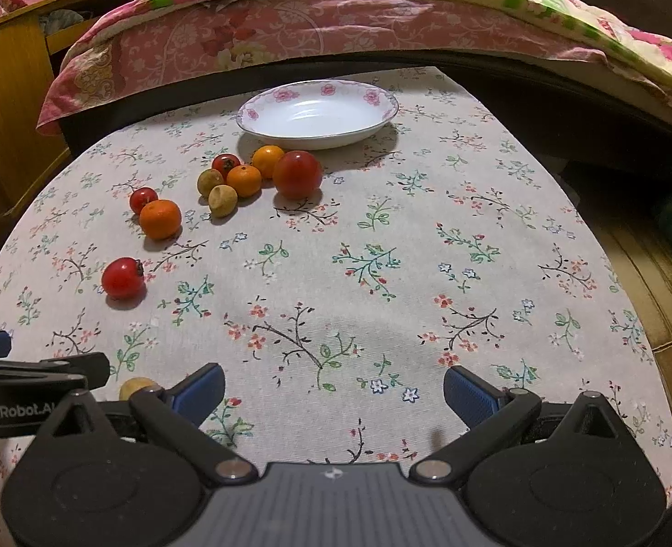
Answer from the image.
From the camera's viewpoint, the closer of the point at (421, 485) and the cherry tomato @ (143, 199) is the point at (421, 485).
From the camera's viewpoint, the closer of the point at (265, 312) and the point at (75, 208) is the point at (265, 312).
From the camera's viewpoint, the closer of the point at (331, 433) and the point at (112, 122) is the point at (331, 433).
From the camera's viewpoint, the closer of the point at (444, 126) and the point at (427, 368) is the point at (427, 368).
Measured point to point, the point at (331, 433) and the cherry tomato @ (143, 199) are 25.4 centimeters apart.
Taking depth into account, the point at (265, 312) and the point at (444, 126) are 32.0 centimeters apart.
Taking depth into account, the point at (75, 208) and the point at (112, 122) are 23.0 centimeters apart.
